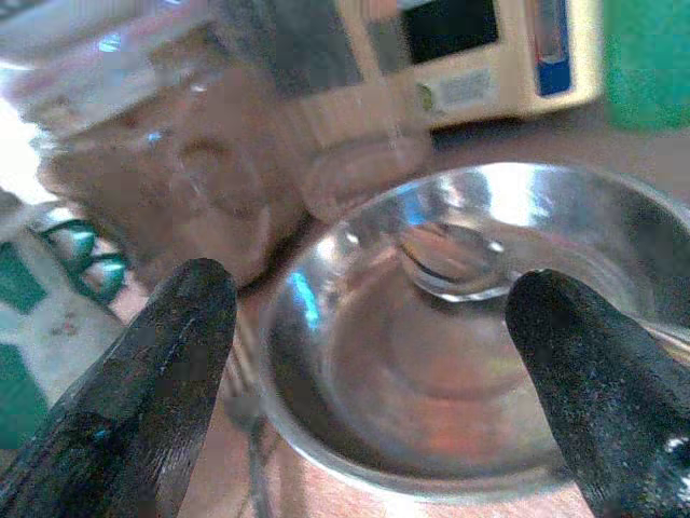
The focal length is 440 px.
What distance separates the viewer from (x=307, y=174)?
26.4 centimetres

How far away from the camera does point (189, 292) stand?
0.082 metres

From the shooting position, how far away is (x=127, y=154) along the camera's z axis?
203 mm

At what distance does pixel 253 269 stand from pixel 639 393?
21.5cm

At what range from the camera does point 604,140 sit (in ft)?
0.799

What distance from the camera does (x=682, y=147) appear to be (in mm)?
217

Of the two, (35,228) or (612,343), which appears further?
(35,228)

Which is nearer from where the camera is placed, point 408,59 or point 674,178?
point 674,178

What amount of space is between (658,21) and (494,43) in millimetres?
76

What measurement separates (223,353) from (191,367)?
1.7 centimetres

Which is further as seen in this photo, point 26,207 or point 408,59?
point 408,59

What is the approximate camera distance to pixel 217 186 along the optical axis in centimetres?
22.8

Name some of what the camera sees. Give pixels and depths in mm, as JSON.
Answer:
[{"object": "shiny steel bowl", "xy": [454, 336], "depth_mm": 176}, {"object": "small spoon", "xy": [454, 260], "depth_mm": 197}]

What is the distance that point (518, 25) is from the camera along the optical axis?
231mm

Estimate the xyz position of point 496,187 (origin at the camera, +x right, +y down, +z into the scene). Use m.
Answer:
(0.068, -0.033, 0.199)

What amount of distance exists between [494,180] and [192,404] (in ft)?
0.552

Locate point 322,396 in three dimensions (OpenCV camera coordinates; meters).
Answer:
(-0.010, 0.054, 0.170)

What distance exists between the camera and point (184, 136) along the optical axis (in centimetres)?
21.1
